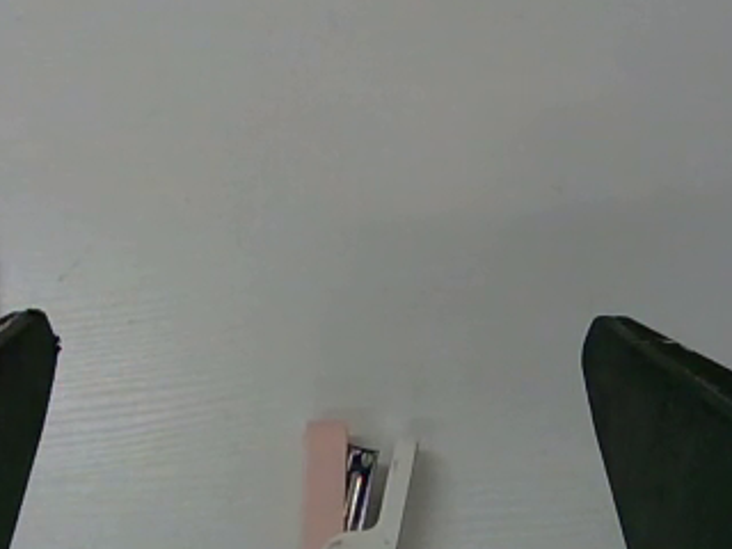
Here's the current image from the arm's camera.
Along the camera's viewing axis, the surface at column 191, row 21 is 425 millimeters out.
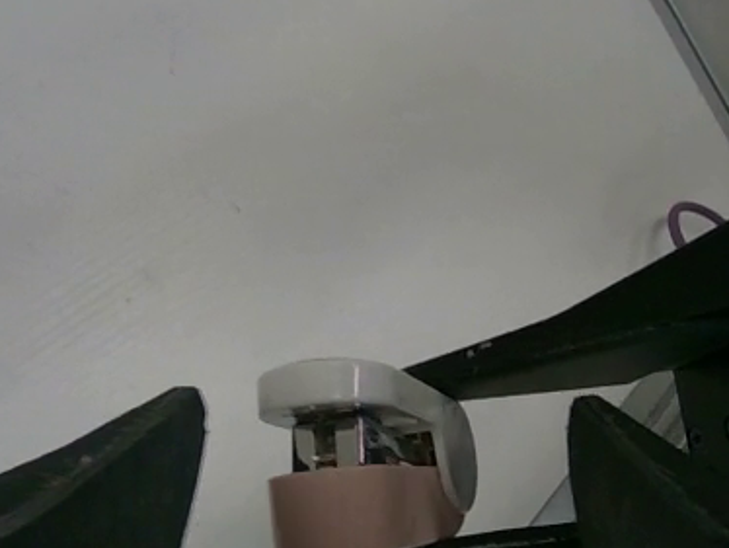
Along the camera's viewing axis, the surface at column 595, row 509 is 122 millimeters out.
